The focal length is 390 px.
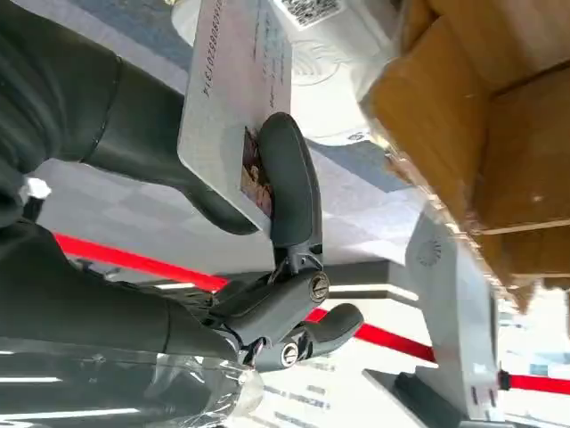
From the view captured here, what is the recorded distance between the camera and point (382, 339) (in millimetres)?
1043

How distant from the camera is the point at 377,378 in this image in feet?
3.716

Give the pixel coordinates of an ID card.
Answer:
(230, 89)

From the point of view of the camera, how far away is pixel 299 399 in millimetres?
3478

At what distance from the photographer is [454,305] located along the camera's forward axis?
1.150 metres

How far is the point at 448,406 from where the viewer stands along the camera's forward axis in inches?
40.93

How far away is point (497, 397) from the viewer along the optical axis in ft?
3.773

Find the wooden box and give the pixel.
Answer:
(555, 134)

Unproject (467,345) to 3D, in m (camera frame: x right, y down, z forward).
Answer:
(0.539, 0.389, 1.120)

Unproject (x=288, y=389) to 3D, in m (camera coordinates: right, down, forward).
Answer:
(0.032, 1.660, 3.628)

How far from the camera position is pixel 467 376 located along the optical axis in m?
1.070

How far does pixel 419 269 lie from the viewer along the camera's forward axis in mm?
1287
